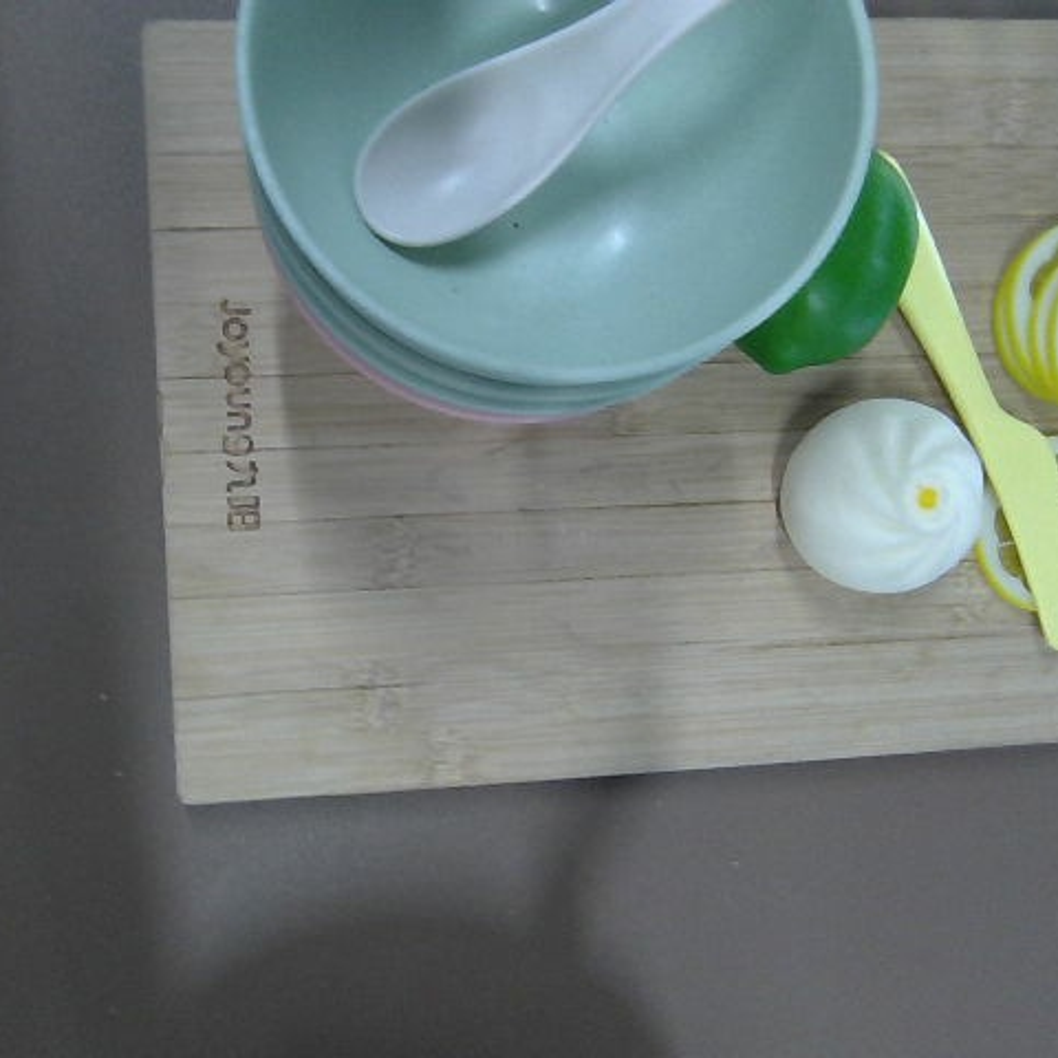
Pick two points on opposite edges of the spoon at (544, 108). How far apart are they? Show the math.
Actual size ≈ 2.8 cm
Endpoints: (507, 52), (572, 150)
Size in the image = √((572 - 507)² + (150 - 52)²) = 118 px
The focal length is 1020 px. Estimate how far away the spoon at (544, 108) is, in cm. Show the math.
Depth = focal length · actual size / size in the image = 1020 · 2.8 / 118 = 24.2 cm
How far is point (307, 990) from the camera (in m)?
0.334
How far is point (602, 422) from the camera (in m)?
0.322
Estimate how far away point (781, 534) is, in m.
0.328
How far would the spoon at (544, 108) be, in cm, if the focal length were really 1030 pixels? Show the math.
Depth = focal length · actual size / size in the image = 1030 · 2.8 / 118 = 24.4 cm
